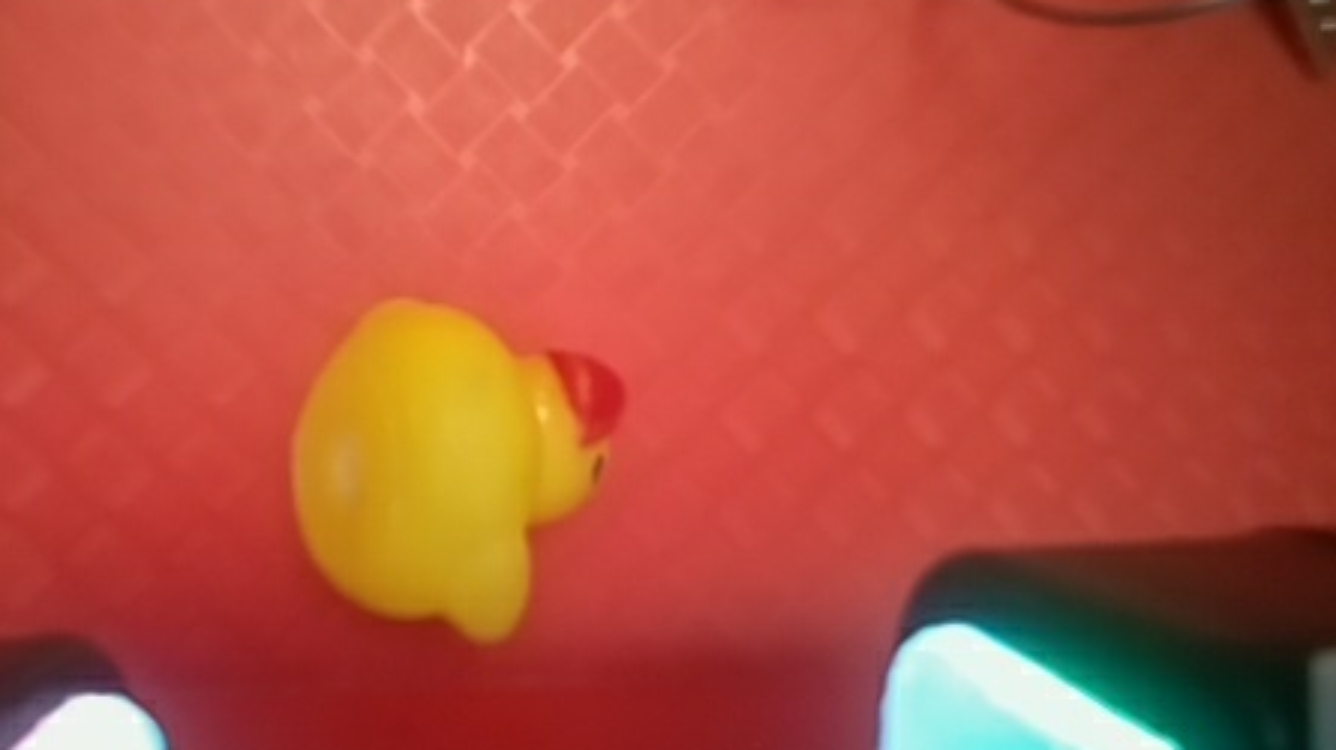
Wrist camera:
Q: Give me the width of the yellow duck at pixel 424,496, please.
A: 0.03 meters
